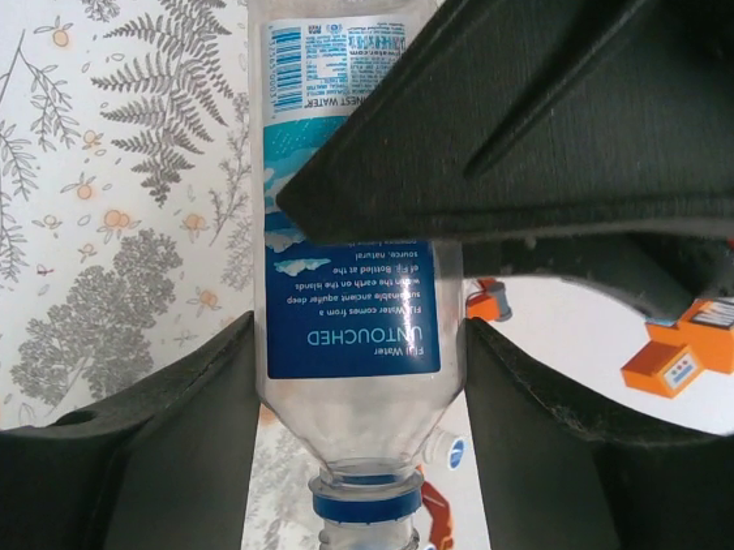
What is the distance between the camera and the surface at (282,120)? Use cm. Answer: The depth is 12.4 centimetres.
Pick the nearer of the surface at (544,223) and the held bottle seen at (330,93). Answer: The surface at (544,223), I think.
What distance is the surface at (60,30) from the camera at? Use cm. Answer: Around 29.1 centimetres.
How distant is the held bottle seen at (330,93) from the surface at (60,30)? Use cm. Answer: It comes to 25.9 centimetres.
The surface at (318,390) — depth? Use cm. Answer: Roughly 11.7 centimetres from the viewpoint.
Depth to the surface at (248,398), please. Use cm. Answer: I'd say 12.0 centimetres.
